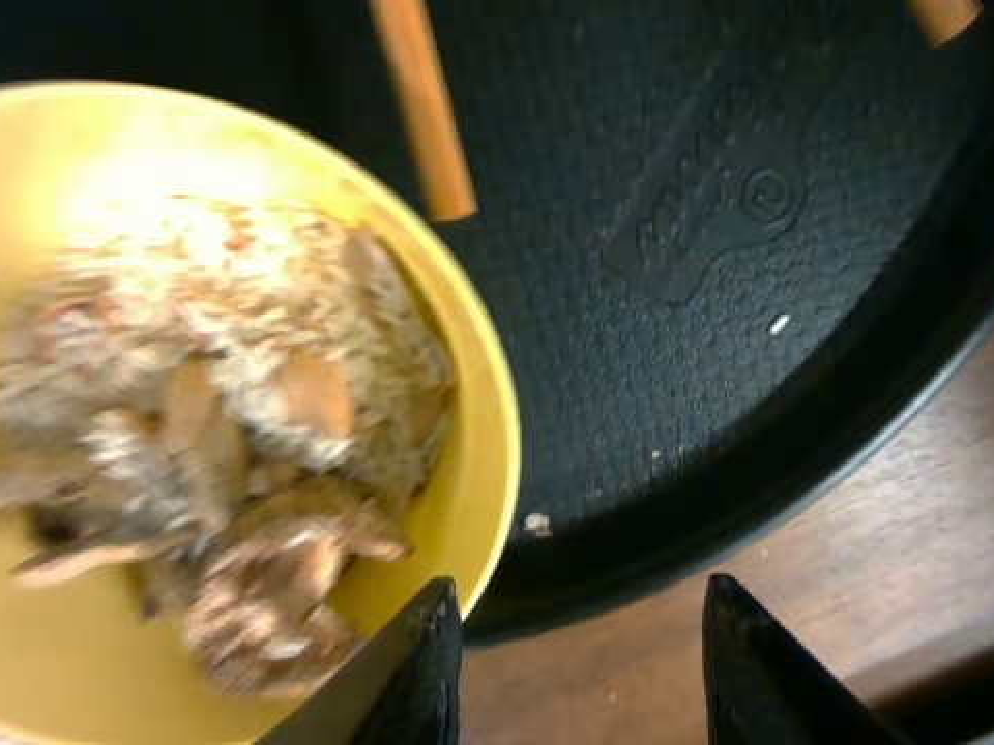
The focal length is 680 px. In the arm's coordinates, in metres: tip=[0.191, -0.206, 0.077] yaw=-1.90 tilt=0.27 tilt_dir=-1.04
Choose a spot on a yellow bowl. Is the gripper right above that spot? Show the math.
Yellow bowl: at (50, 669)
Going straight down, the gripper lands at: (526, 428)
Error right in the image ~ -0.097 m
Error up in the image ~ -0.033 m
Image right, in the arm's axes = (cos(yaw), sin(yaw)) = (cos(-1.90), sin(-1.90)) = (-0.323, -0.946)
Image up, in the arm's axes = (-sin(yaw), cos(yaw)) = (0.946, -0.323)
Move = error right * image right + error up * image up = -0.097 * (-0.323, -0.946) + (-0.033) * (0.946, -0.323) = (0.000, 0.102) m
Goal = tip + move = (0.191, -0.206) + (0.000, 0.102) = (0.191, -0.104) m
Distance to move = sqrt(0.000**2 + 0.102**2) = 0.102 m
Lined up (within 0.02 m)? 0.102 >= 0.02, so no
